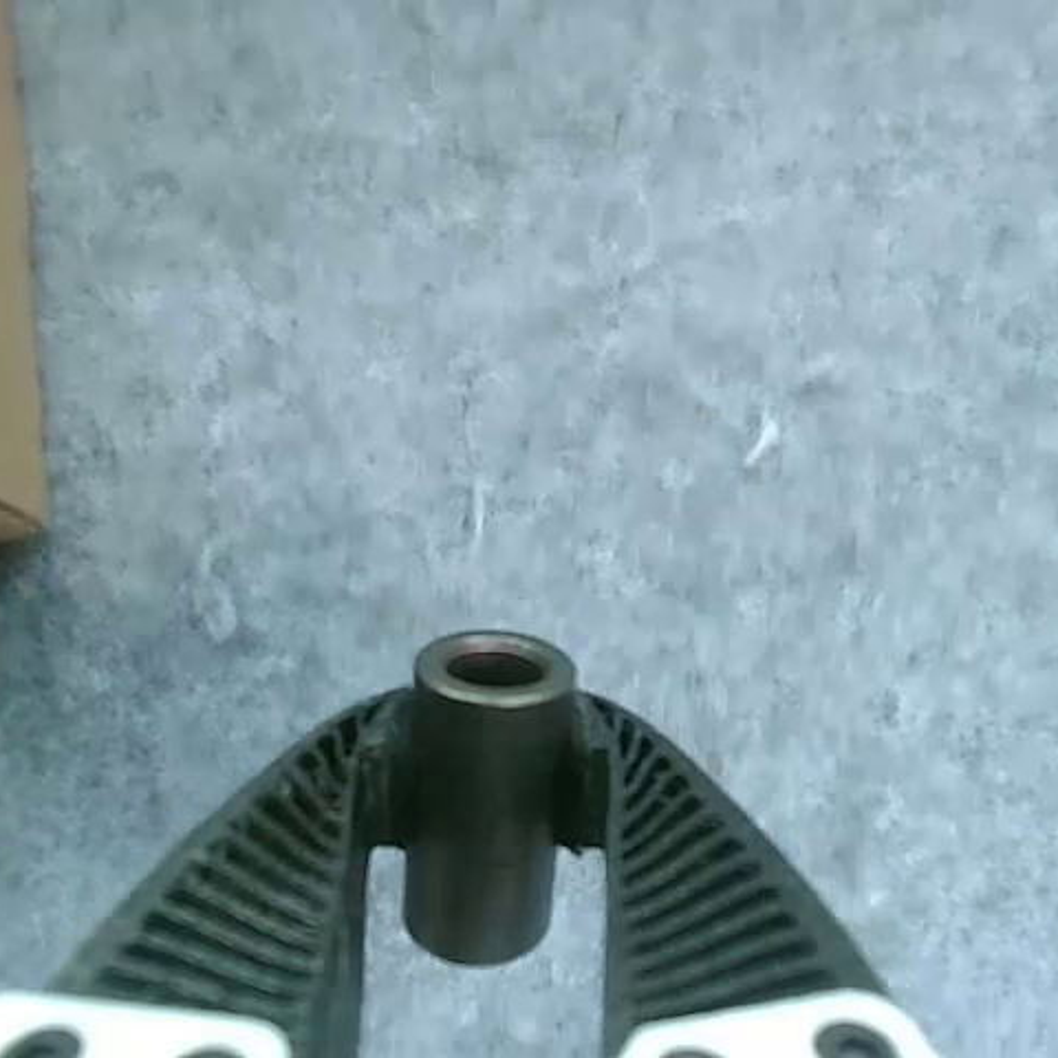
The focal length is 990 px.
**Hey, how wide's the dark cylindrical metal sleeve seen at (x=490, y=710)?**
About 16 mm.

